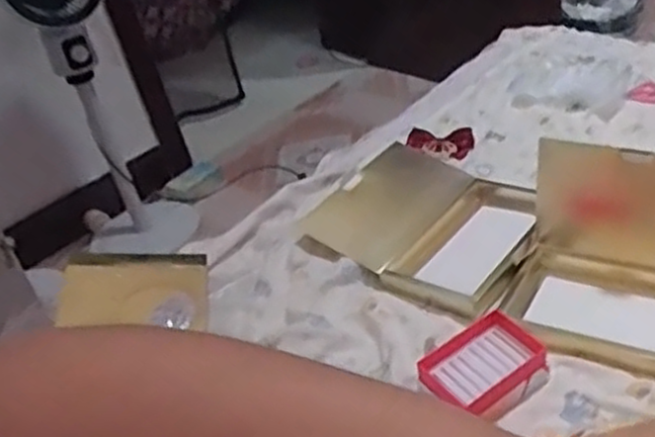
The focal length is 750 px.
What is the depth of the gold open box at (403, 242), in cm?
97.4
